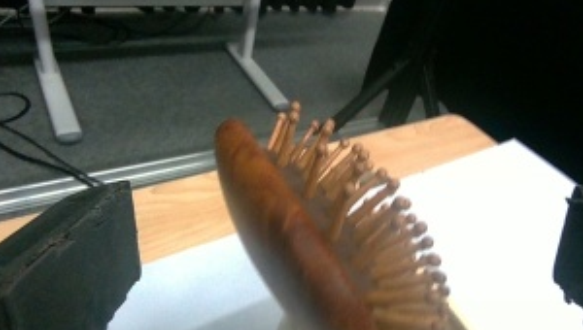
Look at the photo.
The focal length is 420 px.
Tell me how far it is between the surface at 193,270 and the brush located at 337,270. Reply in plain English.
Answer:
roughly 10 inches
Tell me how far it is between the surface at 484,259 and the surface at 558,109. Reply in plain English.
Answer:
roughly 37 inches
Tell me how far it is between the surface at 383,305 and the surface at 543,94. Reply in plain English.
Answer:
roughly 51 inches
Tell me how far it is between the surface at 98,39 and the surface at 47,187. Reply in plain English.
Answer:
roughly 32 inches
